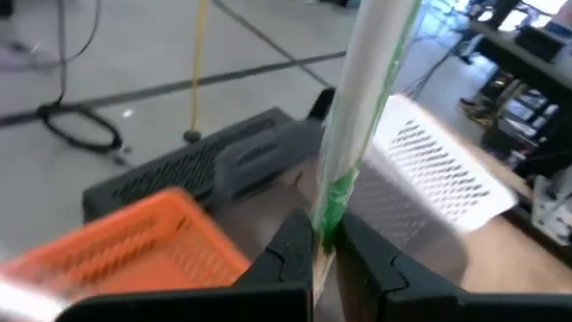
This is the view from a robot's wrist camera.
Estimate the camera's range to the green toothbrush @ (361, 95). Use centimetres. Answer in JSON.
Answer:
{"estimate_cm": 6.7}
At what distance from the camera does pixel (173, 275) appear? Use centimetres. Answer in JSON.
Answer:
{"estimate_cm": 25.4}
How far back from the lens is pixel (106, 270)? Use centimetres. Answer in JSON.
Answer:
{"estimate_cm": 23.1}
Of the two, pixel (209, 130) and pixel (106, 1), which is closest to the camera? Answer in JSON.
Answer:
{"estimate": "pixel (209, 130)"}
I want to know how far pixel (197, 283) is from the camera. Use centimetres. Answer in JSON.
Answer:
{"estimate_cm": 25.1}
